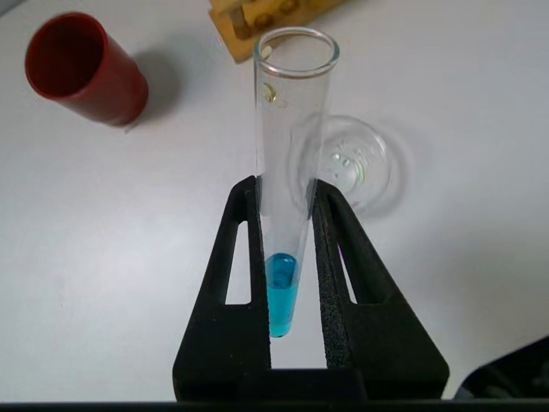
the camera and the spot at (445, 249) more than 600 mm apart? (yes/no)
No
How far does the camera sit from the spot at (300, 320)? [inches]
13.5 in
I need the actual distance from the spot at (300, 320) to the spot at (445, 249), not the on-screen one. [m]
0.143 m
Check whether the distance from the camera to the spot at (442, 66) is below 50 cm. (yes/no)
Yes
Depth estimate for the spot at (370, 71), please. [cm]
36.5 cm
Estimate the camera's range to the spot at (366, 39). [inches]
14.6 in
